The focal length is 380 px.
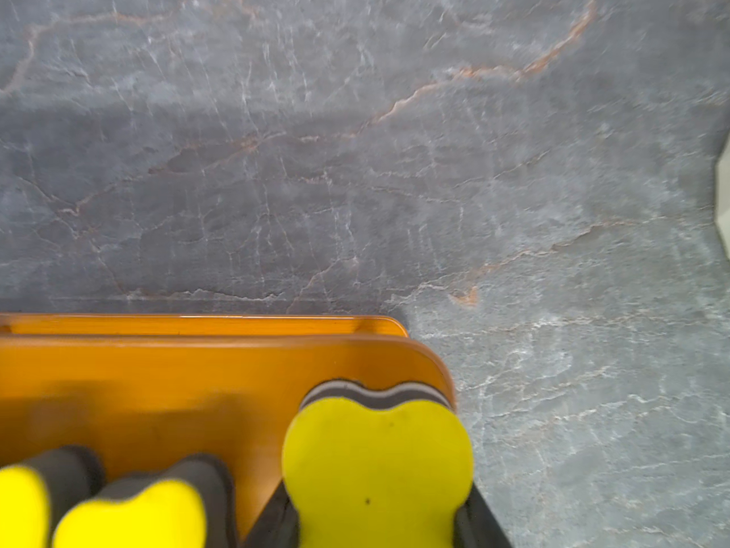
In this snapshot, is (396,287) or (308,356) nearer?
(308,356)

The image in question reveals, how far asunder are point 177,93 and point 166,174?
0.176ft

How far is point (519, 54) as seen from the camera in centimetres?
27.3

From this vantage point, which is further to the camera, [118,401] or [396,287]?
[396,287]

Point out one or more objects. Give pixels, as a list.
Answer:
- yellow eraser [377,469]

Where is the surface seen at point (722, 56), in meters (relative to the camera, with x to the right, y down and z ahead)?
(0.260, -0.147, 0.275)

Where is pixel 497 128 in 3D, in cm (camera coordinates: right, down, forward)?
(9.4, -9.6, 27.0)

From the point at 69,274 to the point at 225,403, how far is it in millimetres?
218

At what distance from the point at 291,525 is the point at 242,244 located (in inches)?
8.16

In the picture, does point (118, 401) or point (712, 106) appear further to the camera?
point (712, 106)

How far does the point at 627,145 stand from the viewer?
0.270 metres

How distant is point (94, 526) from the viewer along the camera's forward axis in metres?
0.098

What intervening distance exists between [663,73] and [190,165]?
0.342 metres

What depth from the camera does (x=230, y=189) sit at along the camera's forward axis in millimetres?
266

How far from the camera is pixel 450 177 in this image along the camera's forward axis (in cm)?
26.8

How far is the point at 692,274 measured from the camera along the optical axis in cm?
26.6

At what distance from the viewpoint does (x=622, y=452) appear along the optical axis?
0.258m

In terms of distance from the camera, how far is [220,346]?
11.8 centimetres
